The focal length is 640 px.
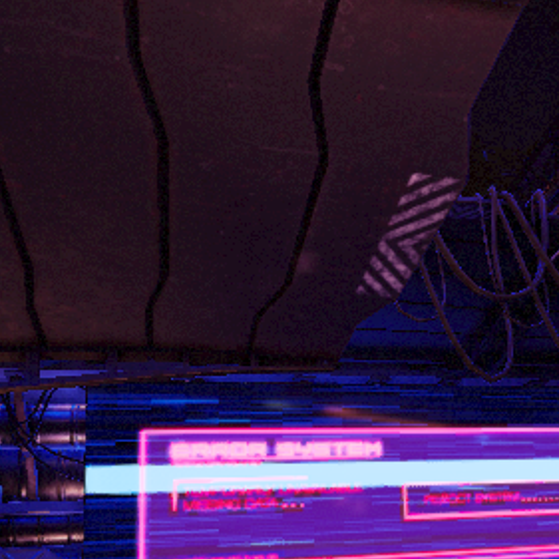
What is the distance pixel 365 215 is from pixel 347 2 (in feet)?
4.63

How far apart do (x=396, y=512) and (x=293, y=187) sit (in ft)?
29.4

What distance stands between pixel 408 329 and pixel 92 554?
6794 millimetres

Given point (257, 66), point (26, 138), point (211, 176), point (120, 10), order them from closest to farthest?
point (120, 10) < point (257, 66) < point (26, 138) < point (211, 176)

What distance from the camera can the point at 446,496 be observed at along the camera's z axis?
37.6ft

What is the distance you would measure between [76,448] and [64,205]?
9.15m

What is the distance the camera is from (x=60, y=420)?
11831 millimetres

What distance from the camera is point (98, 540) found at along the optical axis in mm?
10334

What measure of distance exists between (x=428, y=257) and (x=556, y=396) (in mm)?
4927

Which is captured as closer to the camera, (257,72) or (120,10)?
(120,10)

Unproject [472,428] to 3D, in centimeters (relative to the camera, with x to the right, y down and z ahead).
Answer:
(381, 294, 1191)

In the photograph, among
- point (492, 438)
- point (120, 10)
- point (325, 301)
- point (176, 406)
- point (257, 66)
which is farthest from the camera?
point (492, 438)

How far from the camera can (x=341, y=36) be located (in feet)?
10.5

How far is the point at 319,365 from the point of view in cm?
579

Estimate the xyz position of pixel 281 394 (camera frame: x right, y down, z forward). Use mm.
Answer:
(65, 2157, 11515)

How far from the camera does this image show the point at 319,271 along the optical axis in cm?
472

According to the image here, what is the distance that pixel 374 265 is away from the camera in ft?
15.2

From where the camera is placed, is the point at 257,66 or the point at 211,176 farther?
the point at 211,176

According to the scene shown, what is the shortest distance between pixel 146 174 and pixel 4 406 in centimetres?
952

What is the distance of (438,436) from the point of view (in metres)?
11.8

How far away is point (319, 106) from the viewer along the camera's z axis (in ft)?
11.6

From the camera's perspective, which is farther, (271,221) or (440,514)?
(440,514)

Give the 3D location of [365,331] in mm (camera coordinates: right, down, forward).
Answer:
(1615, 1007, 11704)
